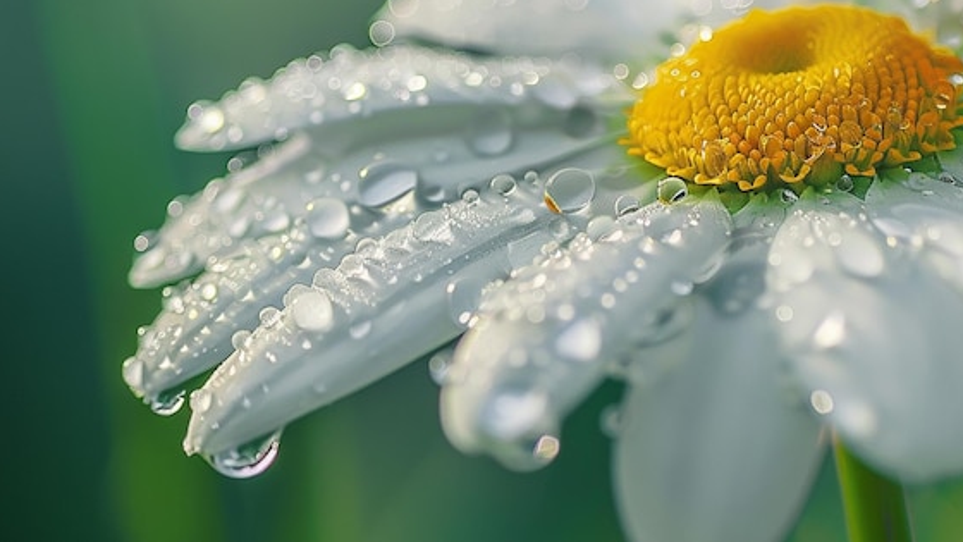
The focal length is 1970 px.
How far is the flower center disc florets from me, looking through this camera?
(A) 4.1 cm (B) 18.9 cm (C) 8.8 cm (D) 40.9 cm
C

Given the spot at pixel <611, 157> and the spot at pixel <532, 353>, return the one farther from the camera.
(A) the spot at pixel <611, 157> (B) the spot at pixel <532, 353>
A

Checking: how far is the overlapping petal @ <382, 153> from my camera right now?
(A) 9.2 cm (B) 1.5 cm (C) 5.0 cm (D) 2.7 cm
A

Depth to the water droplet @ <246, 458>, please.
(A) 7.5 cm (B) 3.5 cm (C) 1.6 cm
A

